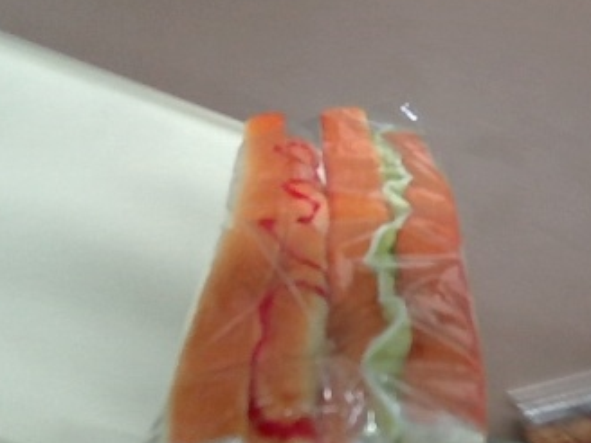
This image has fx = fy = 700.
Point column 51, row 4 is 0.0 cm above the table.
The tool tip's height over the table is 31.8 cm.
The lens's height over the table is 47.6 cm.
